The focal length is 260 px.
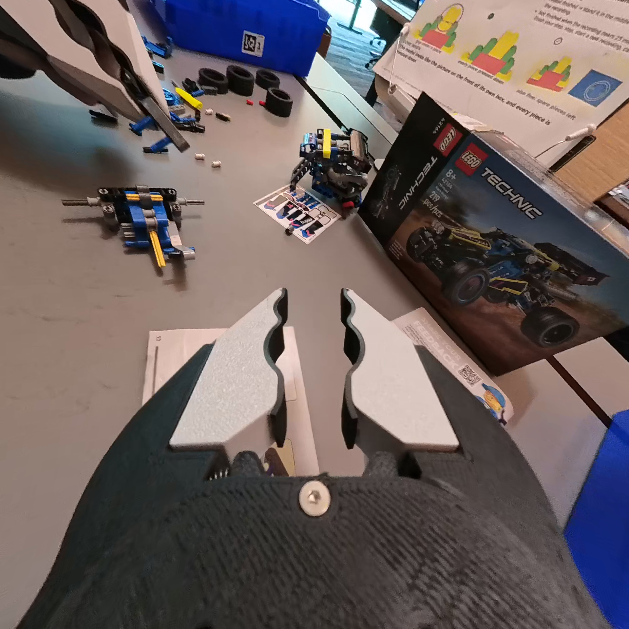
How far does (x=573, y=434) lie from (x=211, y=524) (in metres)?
0.381

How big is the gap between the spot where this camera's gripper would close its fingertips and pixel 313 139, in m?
0.243

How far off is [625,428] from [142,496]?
1.432ft

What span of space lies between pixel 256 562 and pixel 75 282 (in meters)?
0.227

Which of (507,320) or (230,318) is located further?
(507,320)

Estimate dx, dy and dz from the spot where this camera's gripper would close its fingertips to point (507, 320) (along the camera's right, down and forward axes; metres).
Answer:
(0.183, 0.020, 0.098)

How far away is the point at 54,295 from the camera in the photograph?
0.179 meters

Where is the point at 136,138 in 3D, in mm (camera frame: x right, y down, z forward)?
(-195, -193, 289)

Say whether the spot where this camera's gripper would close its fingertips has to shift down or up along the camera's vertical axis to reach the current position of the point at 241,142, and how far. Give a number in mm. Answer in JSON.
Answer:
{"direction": "up", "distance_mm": 218}

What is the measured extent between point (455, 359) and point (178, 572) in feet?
0.916

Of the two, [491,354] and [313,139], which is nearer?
[491,354]

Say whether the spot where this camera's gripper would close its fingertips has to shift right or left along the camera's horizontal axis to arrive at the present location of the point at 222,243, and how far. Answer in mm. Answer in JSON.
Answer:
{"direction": "left", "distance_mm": 88}

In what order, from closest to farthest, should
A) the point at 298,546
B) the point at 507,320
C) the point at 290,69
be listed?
the point at 298,546
the point at 507,320
the point at 290,69

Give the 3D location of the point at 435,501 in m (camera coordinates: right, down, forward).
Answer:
(0.023, 0.035, 0.049)

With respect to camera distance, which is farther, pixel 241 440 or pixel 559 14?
pixel 559 14

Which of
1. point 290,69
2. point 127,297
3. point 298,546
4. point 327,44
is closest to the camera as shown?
point 298,546

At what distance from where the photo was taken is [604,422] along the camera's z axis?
305mm

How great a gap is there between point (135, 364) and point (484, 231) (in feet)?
0.992

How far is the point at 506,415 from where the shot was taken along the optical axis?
0.805 ft

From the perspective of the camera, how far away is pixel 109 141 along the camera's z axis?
27.3cm

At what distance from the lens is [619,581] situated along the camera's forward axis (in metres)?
0.155

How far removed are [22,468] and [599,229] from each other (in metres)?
0.383

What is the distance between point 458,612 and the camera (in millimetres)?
38

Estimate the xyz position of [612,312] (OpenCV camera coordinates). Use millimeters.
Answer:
(221, -2, 195)

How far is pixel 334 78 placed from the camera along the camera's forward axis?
0.644 metres

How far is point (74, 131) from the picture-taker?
26.4cm

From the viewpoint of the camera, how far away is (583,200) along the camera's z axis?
0.700 ft
